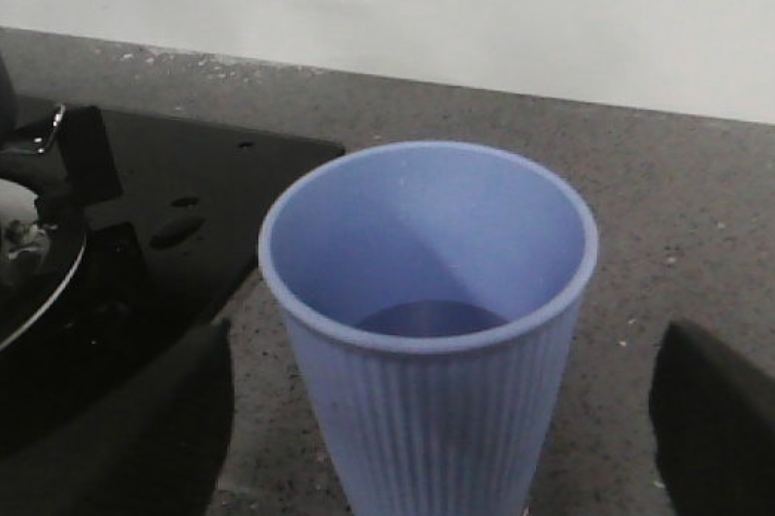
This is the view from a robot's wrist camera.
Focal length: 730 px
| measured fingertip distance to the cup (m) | 0.03 |
